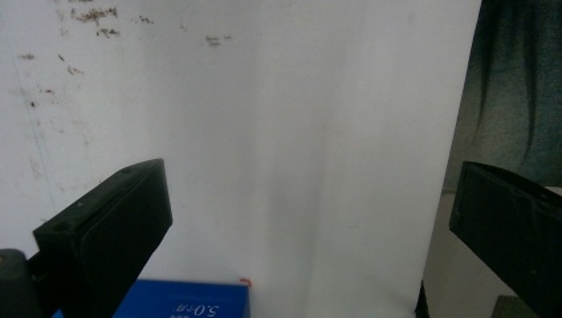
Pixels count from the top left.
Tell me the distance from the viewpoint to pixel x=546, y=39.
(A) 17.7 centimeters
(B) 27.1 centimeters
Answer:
(B) 27.1 centimeters
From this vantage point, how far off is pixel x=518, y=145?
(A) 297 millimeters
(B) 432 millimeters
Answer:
(A) 297 millimeters
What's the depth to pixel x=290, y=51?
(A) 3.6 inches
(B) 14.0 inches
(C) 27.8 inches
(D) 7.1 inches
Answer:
(D) 7.1 inches
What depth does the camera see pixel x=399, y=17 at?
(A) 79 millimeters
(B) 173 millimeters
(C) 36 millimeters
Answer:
(B) 173 millimeters
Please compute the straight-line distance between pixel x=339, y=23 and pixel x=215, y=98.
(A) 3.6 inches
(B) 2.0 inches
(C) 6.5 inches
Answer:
(A) 3.6 inches
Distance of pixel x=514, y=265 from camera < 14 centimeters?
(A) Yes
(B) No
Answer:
(A) Yes
